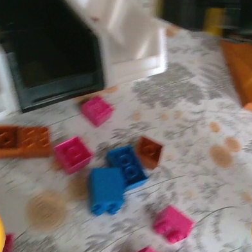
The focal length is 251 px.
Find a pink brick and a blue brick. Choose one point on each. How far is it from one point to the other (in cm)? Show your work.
Pink brick: pixel (73, 154), depth ≈ 28.1 cm
Blue brick: pixel (106, 189), depth ≈ 25.5 cm
Difference in the image plane ≈ 5.2 cm
Depth difference = 28.1 - 25.5 = 2.6 cm
Straight-line distance = √(difference in the image plane² + depth difference²) = √(5.2² + 2.6²) = 5.8 cm
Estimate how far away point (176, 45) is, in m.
0.523
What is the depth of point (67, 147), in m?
0.282
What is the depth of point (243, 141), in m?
0.417
